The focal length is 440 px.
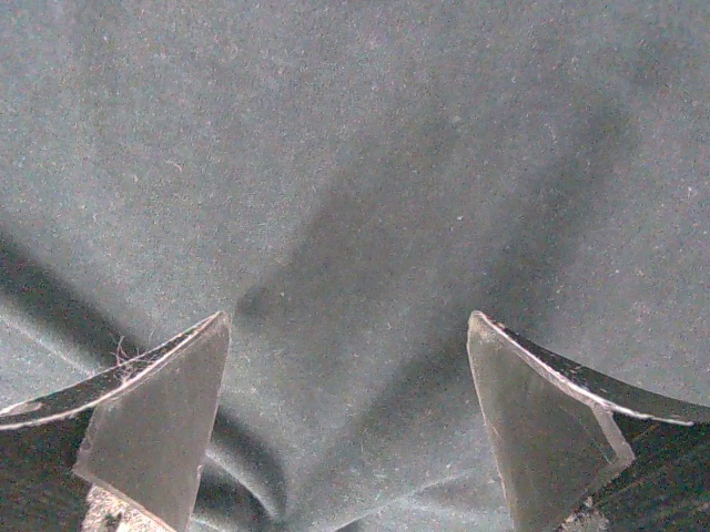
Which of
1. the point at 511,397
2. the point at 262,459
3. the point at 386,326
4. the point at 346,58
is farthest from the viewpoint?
the point at 262,459

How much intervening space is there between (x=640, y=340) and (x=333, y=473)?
131 millimetres

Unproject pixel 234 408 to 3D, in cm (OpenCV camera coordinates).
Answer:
(-4.8, 5.7, 17.5)

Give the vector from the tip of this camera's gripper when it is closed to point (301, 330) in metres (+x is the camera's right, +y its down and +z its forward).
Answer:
(-0.017, 0.003, 0.013)

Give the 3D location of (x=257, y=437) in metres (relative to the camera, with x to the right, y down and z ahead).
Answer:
(-0.039, 0.071, 0.179)

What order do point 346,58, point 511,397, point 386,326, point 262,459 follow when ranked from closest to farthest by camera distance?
point 511,397 < point 346,58 < point 386,326 < point 262,459

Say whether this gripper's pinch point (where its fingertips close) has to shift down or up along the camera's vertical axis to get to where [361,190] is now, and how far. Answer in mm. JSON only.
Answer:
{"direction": "up", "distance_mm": 46}

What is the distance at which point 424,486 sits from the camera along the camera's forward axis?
0.184 m

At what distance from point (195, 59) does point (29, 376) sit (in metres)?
0.143

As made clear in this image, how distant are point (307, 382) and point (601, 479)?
0.379ft

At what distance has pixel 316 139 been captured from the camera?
0.138 meters

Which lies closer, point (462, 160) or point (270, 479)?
point (462, 160)

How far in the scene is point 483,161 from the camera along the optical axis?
138 mm

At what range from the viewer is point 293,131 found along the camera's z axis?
0.138 meters

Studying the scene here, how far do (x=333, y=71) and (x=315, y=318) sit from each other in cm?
8.4

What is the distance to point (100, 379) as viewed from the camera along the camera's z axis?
92mm

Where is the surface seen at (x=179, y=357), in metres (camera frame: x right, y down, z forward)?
(-0.043, 0.022, 0.106)

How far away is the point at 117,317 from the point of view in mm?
163

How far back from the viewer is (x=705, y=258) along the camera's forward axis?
5.73 inches

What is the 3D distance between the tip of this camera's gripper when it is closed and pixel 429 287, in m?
0.032

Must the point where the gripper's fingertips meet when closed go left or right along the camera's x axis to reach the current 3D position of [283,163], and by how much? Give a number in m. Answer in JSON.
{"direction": "left", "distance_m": 0.021}

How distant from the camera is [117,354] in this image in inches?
6.48

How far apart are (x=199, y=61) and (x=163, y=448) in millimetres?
110

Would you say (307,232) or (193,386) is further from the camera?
(307,232)

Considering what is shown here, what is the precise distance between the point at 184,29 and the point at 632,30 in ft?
0.432

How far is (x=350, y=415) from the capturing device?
0.569ft
